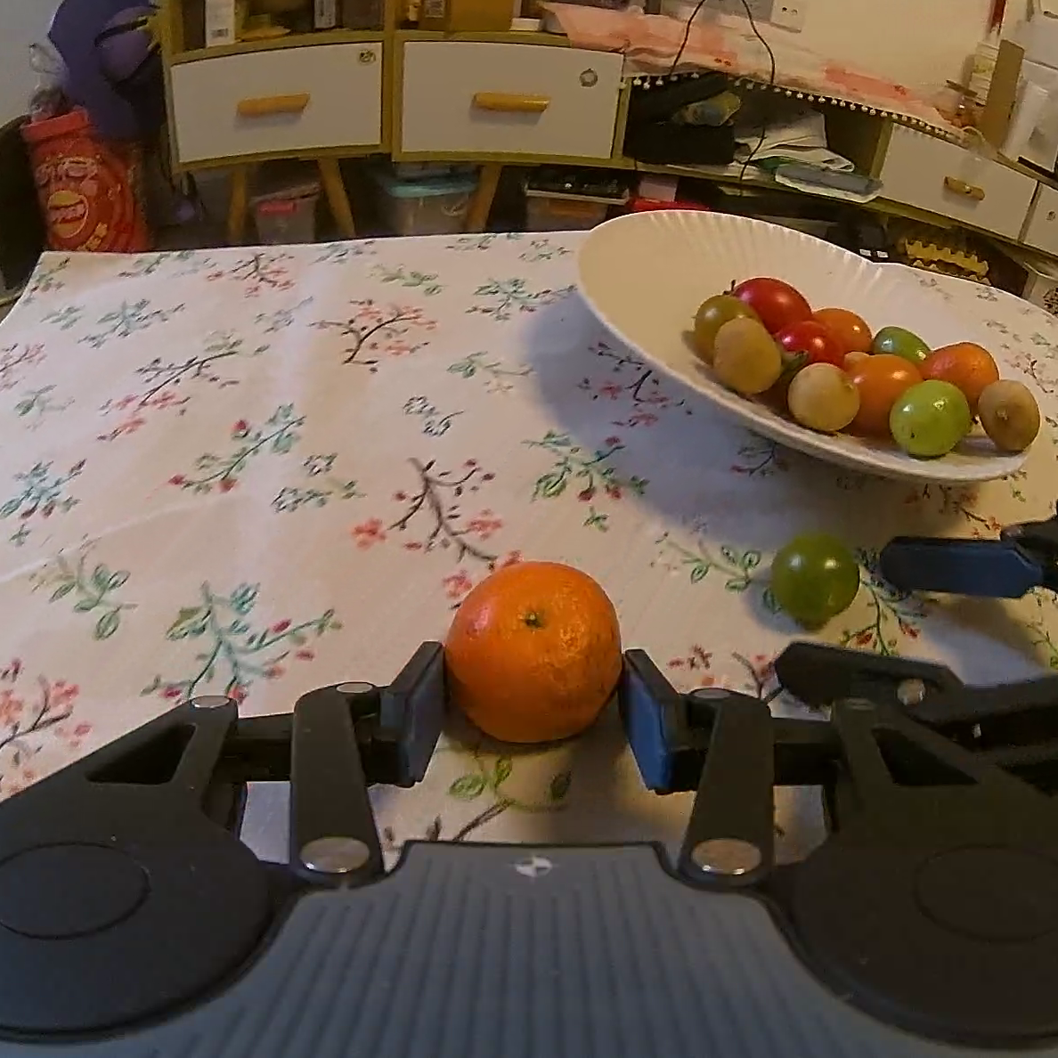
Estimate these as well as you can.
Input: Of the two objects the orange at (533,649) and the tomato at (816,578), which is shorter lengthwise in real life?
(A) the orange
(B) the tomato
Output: B
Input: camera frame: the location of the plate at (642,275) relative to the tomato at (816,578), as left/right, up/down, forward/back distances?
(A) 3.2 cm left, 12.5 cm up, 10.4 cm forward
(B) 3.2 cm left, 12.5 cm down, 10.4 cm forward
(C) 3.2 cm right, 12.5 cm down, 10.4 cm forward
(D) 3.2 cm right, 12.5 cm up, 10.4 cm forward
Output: A
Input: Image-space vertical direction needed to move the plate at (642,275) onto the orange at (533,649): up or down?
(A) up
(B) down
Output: B
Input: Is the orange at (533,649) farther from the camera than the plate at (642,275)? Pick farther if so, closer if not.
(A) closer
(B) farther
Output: A
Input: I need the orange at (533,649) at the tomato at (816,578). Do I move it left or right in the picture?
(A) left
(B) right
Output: B
